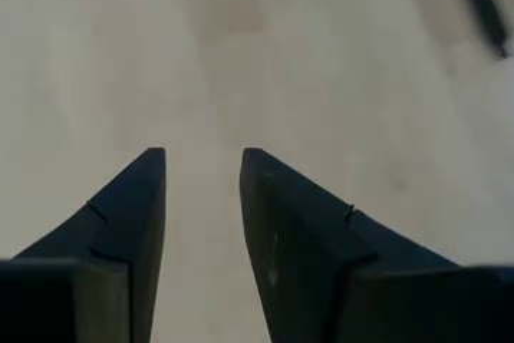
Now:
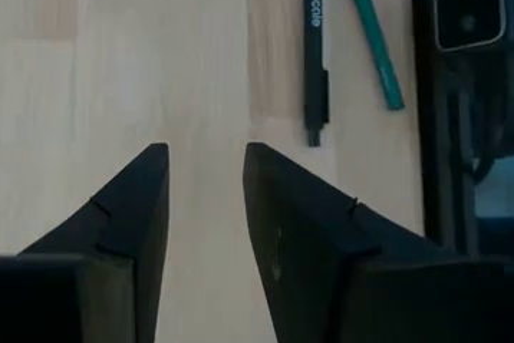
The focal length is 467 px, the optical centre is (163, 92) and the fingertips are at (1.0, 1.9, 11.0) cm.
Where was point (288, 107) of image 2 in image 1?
[466, 32]
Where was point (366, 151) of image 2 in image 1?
out of view
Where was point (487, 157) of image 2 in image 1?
out of view
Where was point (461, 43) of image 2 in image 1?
out of view
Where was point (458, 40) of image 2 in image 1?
out of view
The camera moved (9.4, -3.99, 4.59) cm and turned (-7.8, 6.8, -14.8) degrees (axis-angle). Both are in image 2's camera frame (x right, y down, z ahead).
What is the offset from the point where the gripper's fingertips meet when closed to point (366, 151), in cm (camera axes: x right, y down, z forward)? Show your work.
Same point in image 1: out of view, so can't triangulate
Estimated depth ≈ 25.6 cm
Right of the camera = (x - centre x) × depth / focal length = (366 - 163) × 25.6 / 467 = 11.1 cm
Down from the camera = (y - centre y) × depth / focal length = (151 - 92) × 25.6 / 467 = 3.2 cm
From the fingertips = (right, down, depth) - fingertips = (11.1, 3.2, 25.6) - (1.0, 1.9, 11.0) = (10.1, 1.3, 14.6) cm
Would closing now pinch that exact spot? no
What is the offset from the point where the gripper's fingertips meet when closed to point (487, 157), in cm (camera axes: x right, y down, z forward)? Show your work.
Same point in image 1: out of view, so can't triangulate
Estimated depth ≈ 24.8 cm
Right of the camera ≈ 17.4 cm
Down from the camera ≈ 3.5 cm
From the fingertips = (right, down, depth) - fingertips = (17.4, 3.5, 24.8) - (1.0, 1.9, 11.0) = (16.4, 1.6, 13.8) cm
Would closing now pinch that exact spot? no
